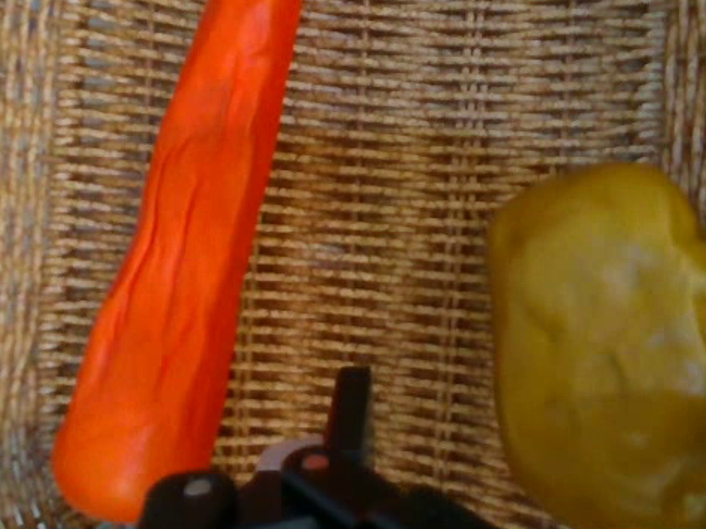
[request] Need depth of pixel <471, 217> from the camera. Answer in centimeters. Roughly is fine.
[reply] 25 cm
[request] Tell me how far into the scene pixel <587, 177> sits, measured from the camera. Answer in centimeters. Roughly is fine.
[reply] 21 cm
[request] Range to the wicker basket located at <447, 102> in centimeters? Roughly is fine.
[reply] 25 cm
[request] What's the distance between the orange carrot located at <208, 221> and the wicker basket located at <447, 102> in centimeters? Roughly is fine.
[reply] 7 cm
